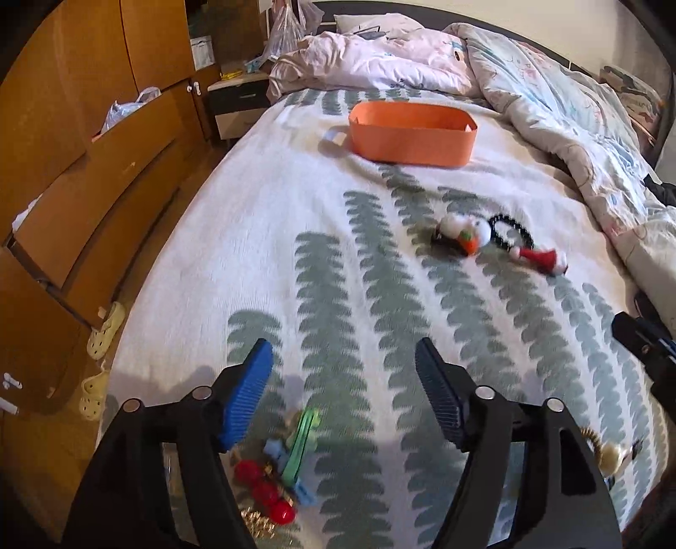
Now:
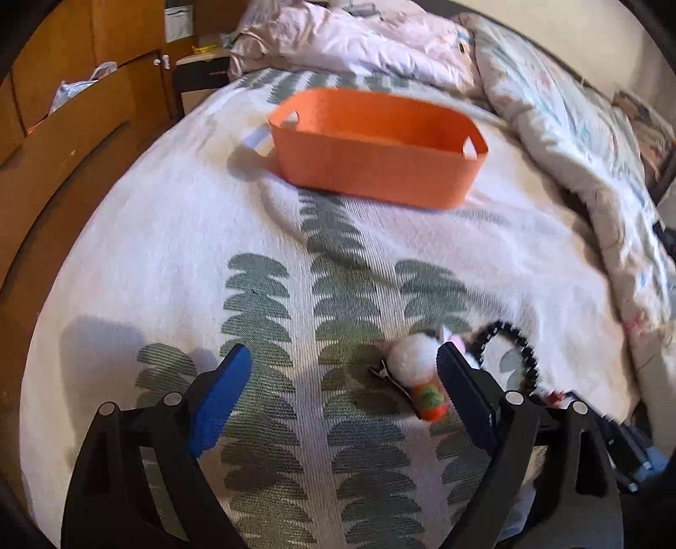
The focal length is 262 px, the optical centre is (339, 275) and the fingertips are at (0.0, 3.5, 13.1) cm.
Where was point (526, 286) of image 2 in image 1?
[514, 197]
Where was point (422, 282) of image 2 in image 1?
[453, 193]
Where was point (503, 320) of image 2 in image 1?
[503, 213]
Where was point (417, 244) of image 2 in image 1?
[446, 182]
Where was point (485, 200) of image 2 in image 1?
[484, 161]
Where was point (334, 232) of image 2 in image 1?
[401, 176]
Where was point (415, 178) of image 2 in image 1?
[439, 147]
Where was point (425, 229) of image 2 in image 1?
[449, 176]
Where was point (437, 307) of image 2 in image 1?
[463, 207]
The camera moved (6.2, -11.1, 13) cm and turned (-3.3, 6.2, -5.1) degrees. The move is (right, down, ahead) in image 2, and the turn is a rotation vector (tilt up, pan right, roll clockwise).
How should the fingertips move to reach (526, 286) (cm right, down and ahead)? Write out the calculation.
Same point in image 1: (514, 197)
Lens distortion: too large to triangulate
Depth ≈ 17.8 cm
Right of the camera ≈ 15.6 cm
Down from the camera ≈ 0.9 cm
Offset = (right, down, depth) - fingertips = (15.6, 0.9, 17.8) - (0.0, 3.5, 13.1) = (15.6, -2.6, 4.7) cm
Is that point where the fingertips would close? no
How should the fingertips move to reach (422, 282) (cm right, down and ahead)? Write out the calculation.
Same point in image 1: (453, 193)
Lens distortion: too large to triangulate
Depth ≈ 17.0 cm
Right of the camera ≈ 5.6 cm
Down from the camera ≈ 0.5 cm
Offset = (right, down, depth) - fingertips = (5.6, 0.5, 17.0) - (0.0, 3.5, 13.1) = (5.6, -3.0, 3.9) cm
Is that point where the fingertips would close? no
